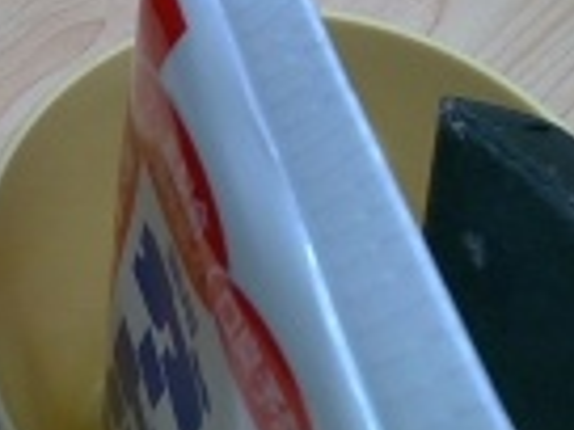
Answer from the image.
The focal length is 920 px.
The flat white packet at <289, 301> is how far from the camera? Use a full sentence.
The flat white packet at <289, 301> sits 58 mm from the camera.

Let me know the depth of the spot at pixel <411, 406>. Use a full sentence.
By my estimate, the spot at pixel <411, 406> is 52 mm from the camera.

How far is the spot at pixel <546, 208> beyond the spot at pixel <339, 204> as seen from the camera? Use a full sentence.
The depth offset of the spot at pixel <546, 208> relative to the spot at pixel <339, 204> is 29 mm.

